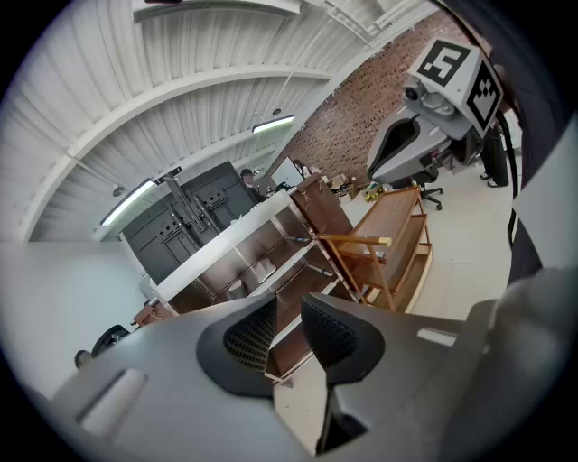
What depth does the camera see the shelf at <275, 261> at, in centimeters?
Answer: Around 78.0 centimeters.
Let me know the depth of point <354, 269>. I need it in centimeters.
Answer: Estimated at 76.1 centimeters.
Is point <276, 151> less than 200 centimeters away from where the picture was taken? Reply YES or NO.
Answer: NO
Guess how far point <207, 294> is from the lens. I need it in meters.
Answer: About 0.825 meters.
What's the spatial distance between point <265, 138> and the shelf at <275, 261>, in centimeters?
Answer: 432.1 centimeters or so.
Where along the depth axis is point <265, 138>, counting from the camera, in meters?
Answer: Depth: 3.771 meters.
